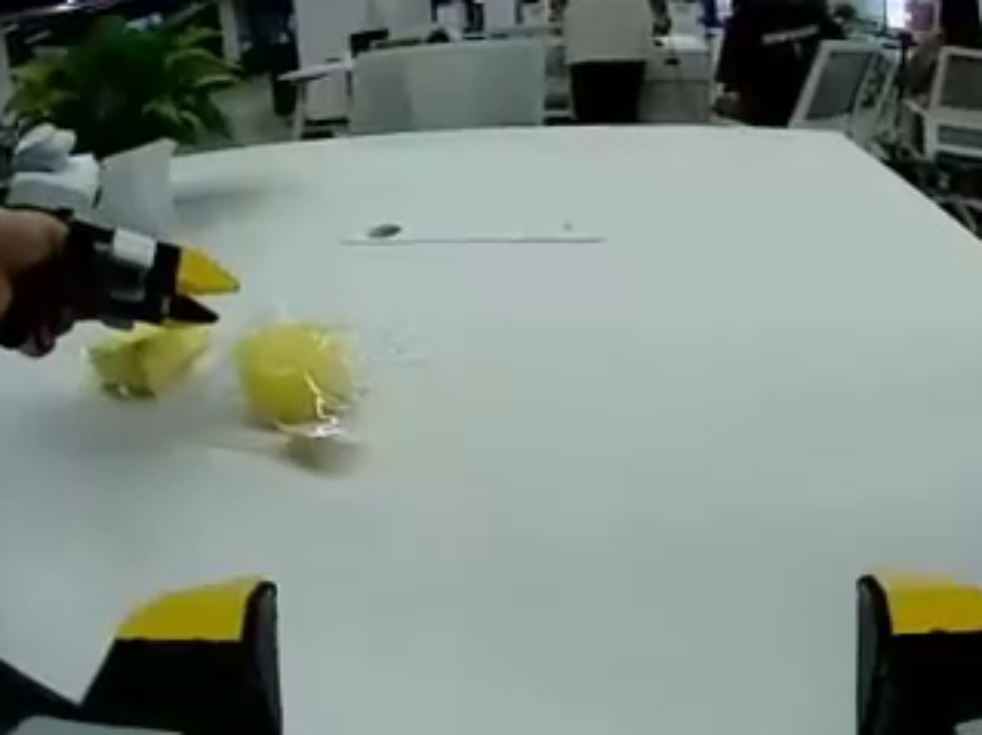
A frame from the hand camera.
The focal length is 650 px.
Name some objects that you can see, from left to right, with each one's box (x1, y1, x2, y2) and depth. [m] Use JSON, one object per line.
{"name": "green potted plant", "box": [9, 9, 240, 160], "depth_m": 0.687}
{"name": "yellow fruit", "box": [234, 323, 354, 427], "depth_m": 0.390}
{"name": "white office chair", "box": [351, 37, 548, 135], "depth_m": 1.278}
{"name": "white office chair", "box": [788, 40, 880, 132], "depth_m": 1.872}

